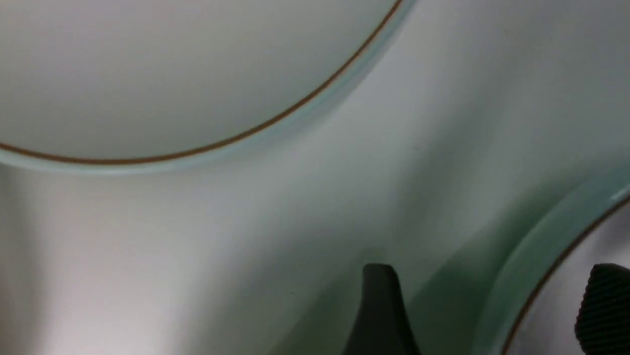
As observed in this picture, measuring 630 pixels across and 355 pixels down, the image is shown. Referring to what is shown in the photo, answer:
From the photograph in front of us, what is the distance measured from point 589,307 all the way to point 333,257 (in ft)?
0.219

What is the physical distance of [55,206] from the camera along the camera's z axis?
0.422ft

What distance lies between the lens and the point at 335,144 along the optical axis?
0.128 m

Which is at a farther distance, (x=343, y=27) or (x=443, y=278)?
(x=443, y=278)

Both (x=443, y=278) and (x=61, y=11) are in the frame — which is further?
(x=443, y=278)

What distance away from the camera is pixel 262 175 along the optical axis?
0.423 feet

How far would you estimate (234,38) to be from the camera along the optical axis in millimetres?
115

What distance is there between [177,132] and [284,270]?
5.0cm

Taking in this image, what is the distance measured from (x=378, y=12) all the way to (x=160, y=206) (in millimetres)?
78

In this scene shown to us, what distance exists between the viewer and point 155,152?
0.114 m

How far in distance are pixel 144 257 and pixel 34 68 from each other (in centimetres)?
5.7

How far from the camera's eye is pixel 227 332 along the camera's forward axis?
13.7 cm

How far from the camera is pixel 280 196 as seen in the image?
0.427ft

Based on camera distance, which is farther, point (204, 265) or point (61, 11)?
point (204, 265)

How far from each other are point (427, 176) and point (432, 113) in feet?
0.058

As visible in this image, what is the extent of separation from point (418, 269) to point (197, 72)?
0.083 m

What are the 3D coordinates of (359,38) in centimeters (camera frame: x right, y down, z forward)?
(1.1, -3.4, 11.4)

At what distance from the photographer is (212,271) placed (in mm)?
133

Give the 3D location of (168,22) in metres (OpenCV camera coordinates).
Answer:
(-0.036, -0.038, 0.114)

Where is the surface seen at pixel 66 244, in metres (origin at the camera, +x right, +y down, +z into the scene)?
(-0.071, 0.019, 0.131)

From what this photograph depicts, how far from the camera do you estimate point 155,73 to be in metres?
0.115
